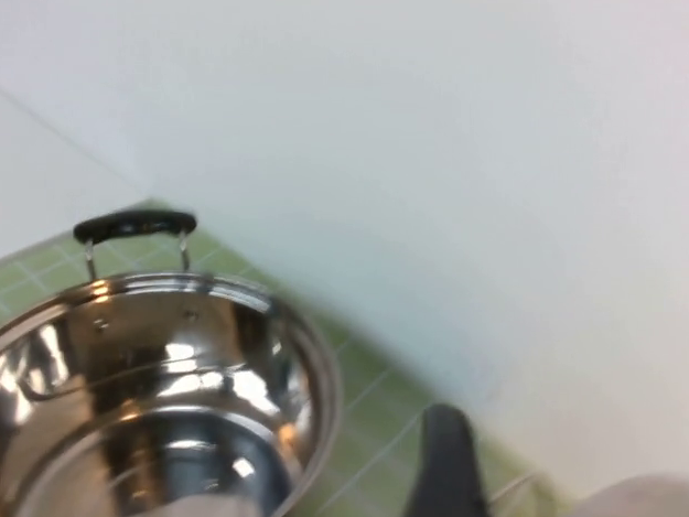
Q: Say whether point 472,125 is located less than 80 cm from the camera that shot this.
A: yep
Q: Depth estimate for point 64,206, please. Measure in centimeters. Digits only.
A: 74.7
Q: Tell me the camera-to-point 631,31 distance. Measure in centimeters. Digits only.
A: 31.8
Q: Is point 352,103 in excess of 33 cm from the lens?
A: yep
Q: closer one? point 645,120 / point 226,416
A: point 645,120
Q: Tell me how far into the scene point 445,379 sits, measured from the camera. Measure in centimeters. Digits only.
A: 53.1
